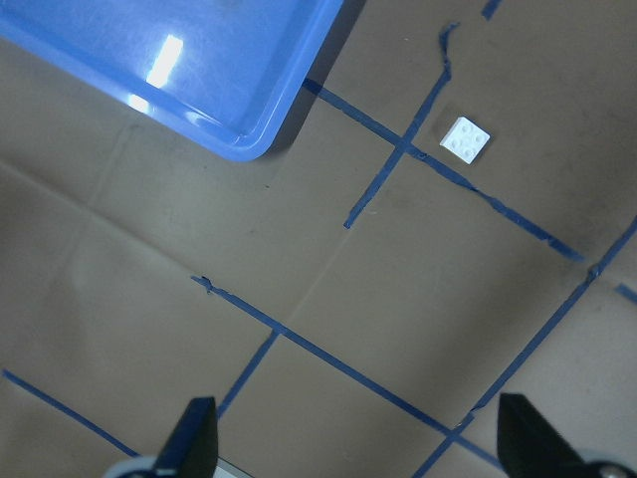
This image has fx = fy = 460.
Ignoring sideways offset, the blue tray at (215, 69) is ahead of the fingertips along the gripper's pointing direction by 318 mm.
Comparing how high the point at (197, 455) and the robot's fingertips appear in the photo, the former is lower.
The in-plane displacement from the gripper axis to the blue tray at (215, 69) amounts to 116 mm to the left and 191 mm up.
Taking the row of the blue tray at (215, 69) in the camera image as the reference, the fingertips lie below it.
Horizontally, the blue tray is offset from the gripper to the left.
